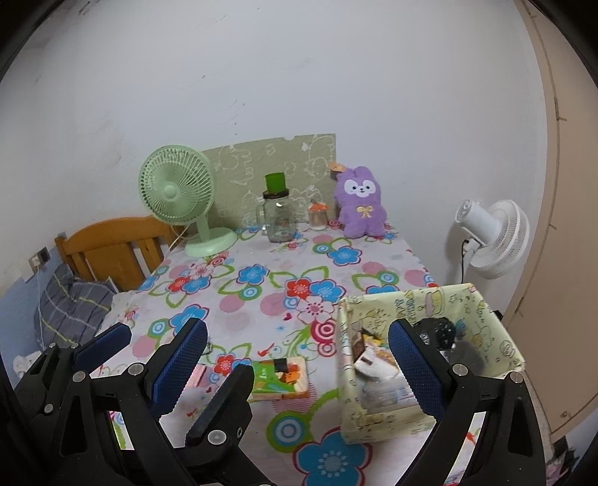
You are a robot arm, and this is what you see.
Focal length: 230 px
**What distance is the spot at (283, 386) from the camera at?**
24.9 centimetres, roughly.

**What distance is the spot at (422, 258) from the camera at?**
81.4 centimetres, roughly.

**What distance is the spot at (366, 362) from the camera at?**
21.3 centimetres, roughly.

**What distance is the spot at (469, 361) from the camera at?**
18.8 centimetres, roughly.

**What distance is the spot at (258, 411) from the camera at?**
23.9 centimetres, roughly.

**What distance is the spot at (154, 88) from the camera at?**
51.1 centimetres, roughly.

